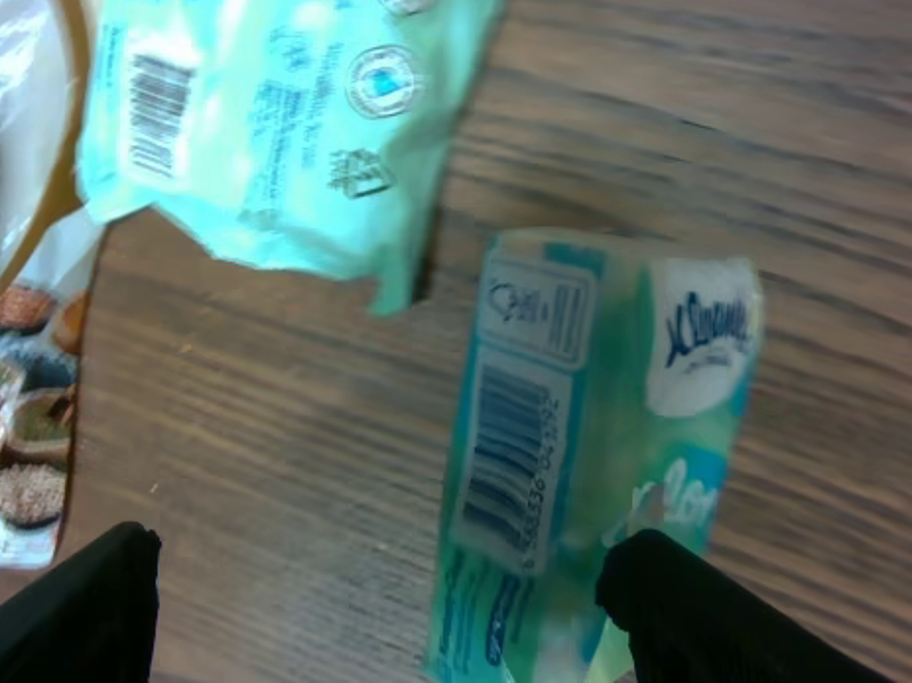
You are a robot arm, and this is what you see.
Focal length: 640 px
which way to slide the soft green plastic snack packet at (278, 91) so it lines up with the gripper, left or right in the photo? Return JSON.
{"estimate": "right"}
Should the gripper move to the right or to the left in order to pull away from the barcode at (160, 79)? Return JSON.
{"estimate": "right"}
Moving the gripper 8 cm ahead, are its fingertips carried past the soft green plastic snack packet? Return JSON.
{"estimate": true}
